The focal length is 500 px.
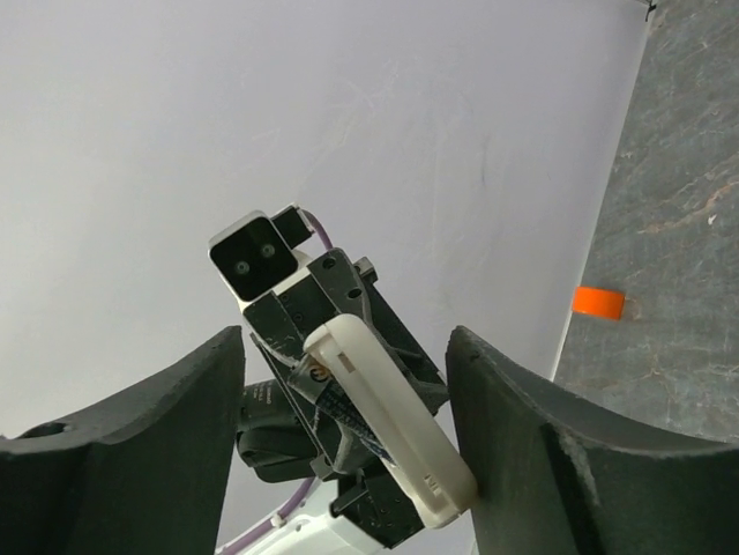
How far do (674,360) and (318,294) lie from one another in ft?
1.356

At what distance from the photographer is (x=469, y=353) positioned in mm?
123

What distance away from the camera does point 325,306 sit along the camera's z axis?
26.8 cm

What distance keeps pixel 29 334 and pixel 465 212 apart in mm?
635

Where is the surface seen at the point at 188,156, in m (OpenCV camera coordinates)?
(-0.245, -0.163, 0.666)

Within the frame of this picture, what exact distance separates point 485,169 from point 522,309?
0.218 metres

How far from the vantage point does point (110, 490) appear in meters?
0.064

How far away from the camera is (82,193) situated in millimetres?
651

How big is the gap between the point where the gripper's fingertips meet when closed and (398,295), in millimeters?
589

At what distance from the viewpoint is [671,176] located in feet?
1.861

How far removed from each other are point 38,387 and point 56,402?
0.031 m

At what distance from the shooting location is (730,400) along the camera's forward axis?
43.9cm

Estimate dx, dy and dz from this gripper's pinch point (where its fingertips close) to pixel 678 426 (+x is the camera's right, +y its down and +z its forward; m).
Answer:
(0.303, 0.125, 0.336)

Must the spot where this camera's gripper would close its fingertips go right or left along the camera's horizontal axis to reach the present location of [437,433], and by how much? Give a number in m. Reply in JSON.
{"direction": "right", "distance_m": 0.023}

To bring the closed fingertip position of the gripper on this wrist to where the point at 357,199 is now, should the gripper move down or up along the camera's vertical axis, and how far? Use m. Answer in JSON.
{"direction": "up", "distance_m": 0.128}

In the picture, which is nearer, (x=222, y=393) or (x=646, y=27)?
(x=222, y=393)

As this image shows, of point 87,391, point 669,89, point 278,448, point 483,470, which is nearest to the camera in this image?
point 483,470

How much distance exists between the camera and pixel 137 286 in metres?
0.676

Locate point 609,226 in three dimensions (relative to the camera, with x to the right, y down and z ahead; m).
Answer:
(0.310, -0.067, 0.658)

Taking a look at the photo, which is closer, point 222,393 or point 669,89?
point 222,393

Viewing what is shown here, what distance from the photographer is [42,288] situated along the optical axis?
2.157 ft

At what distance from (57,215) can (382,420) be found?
0.691m

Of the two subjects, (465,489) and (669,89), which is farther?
(669,89)

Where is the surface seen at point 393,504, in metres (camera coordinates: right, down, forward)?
(0.016, 0.155, 0.339)

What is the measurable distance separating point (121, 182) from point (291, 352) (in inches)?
21.62

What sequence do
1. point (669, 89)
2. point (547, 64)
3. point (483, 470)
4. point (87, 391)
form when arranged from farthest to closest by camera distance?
point (547, 64)
point (87, 391)
point (669, 89)
point (483, 470)

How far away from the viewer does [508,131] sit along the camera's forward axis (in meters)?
0.731
